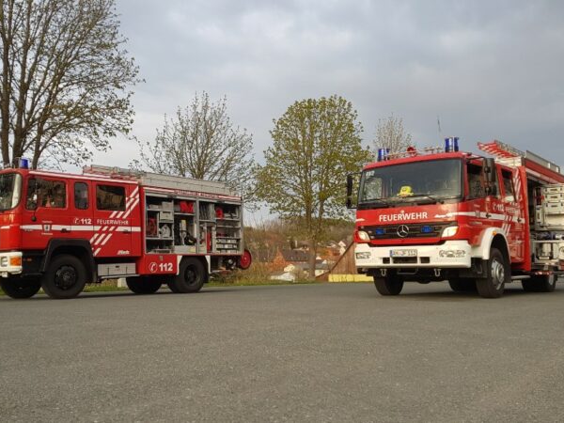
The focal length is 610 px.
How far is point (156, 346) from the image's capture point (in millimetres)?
5655

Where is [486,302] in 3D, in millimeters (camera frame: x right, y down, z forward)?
(3691, 1639, 11040)

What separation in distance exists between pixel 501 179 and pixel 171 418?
10.6 m

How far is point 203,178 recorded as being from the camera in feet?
103

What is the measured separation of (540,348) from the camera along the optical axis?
19.1 feet

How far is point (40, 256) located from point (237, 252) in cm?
588

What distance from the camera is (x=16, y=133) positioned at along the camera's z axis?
19452 millimetres

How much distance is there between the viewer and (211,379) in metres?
4.28

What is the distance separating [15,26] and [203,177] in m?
13.5

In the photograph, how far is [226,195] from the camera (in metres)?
17.2

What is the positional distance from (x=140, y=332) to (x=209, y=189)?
410 inches

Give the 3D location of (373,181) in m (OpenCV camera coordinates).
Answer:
(1.81, -0.59, 12.05)

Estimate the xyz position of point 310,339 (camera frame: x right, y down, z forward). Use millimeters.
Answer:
(286, 1285, 6088)

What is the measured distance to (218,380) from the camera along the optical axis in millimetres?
4258

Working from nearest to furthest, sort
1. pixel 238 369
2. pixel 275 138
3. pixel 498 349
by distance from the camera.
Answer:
pixel 238 369
pixel 498 349
pixel 275 138

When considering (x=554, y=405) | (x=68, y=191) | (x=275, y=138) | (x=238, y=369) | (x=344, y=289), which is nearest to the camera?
(x=554, y=405)

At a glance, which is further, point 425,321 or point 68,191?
point 68,191

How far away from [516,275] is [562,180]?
394cm

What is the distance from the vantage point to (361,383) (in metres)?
4.20

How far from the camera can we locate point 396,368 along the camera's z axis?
476cm

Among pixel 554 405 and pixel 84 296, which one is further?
pixel 84 296

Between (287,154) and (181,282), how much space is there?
1918cm

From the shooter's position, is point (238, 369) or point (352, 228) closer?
point (238, 369)
